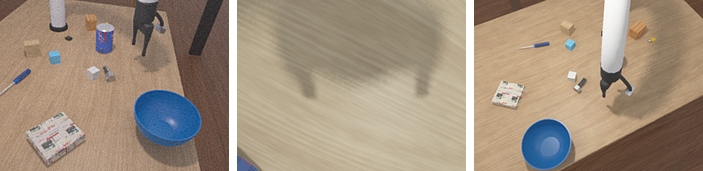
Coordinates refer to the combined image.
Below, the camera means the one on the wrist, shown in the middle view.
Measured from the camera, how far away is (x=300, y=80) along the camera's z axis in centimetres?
15.6

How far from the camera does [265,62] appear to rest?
6.09 inches

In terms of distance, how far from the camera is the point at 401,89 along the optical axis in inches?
5.93

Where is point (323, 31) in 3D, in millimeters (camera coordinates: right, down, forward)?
(-21, -39, 143)

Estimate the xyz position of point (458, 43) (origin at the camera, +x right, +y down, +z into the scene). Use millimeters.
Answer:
(81, -33, 135)

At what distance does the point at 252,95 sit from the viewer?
0.541ft

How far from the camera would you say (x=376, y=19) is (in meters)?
0.137

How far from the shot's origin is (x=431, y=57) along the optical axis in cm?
14.1

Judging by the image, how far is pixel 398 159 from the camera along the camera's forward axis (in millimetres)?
170

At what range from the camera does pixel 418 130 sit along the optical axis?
15.9 centimetres

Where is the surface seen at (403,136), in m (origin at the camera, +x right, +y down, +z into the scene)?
(0.044, 0.044, 0.163)

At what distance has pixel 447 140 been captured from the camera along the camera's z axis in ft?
0.525
